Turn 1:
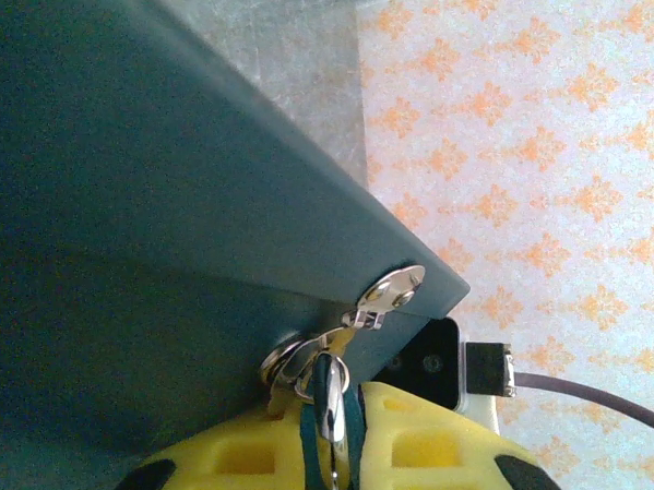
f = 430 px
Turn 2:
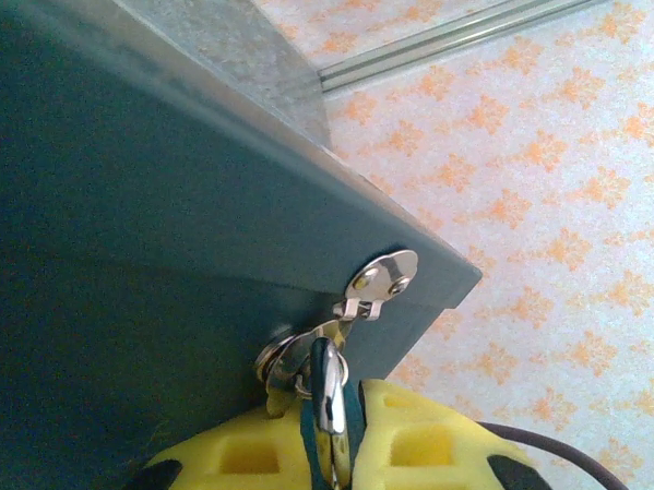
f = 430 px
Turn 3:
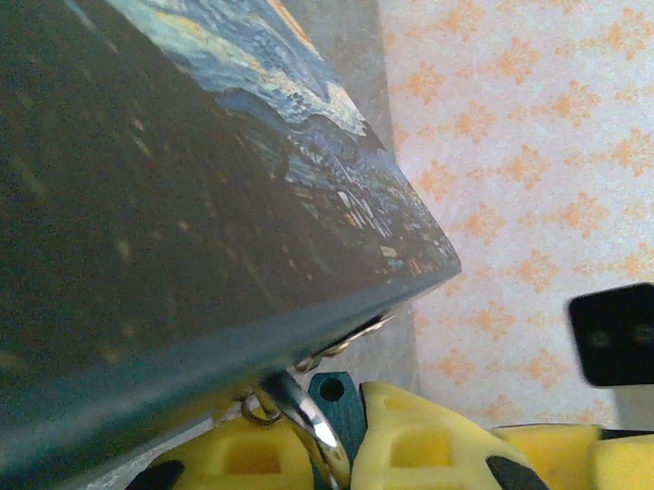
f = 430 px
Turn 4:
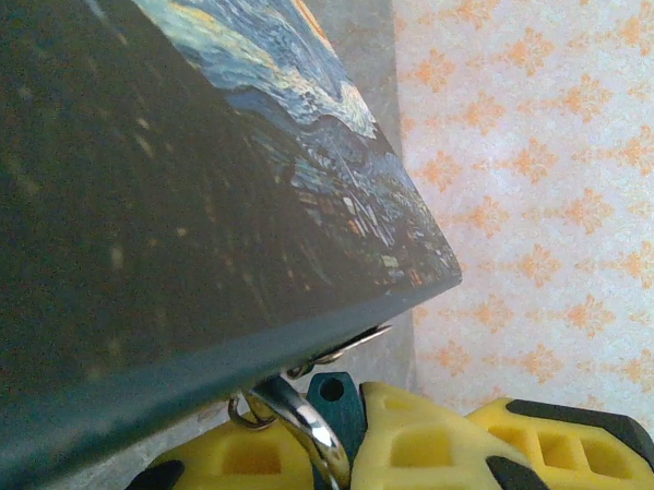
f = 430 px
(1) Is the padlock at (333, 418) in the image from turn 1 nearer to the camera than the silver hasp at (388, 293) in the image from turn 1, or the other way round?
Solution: the padlock
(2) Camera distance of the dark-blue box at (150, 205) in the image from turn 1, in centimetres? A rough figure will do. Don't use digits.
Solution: five centimetres
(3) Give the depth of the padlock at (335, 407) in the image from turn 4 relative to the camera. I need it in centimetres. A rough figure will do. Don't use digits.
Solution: eight centimetres
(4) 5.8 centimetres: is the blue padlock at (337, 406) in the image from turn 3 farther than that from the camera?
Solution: yes
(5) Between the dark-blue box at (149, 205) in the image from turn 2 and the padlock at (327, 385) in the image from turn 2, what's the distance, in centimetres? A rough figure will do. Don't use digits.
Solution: four centimetres
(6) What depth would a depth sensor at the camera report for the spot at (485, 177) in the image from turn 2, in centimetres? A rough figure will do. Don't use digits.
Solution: sixty-three centimetres
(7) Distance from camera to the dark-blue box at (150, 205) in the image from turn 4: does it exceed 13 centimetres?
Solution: no
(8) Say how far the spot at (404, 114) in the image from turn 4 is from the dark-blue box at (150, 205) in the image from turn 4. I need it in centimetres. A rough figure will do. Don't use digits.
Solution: sixty-three centimetres
